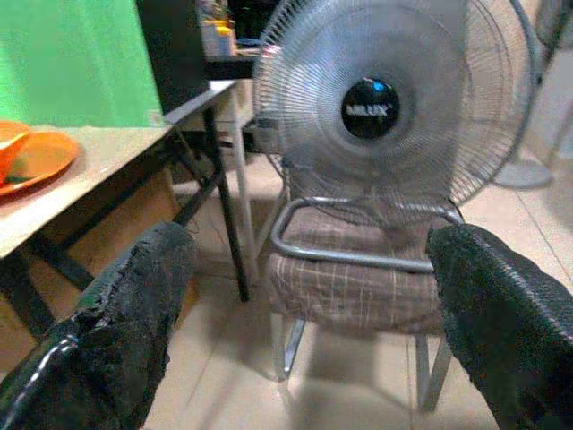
Query: Depth to the fan @ [394, 107], please. Answer in mm.
Result: about 557 mm
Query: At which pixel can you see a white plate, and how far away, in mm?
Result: I don't see any white plate in this image.
Query: is there a chair here
Result: yes
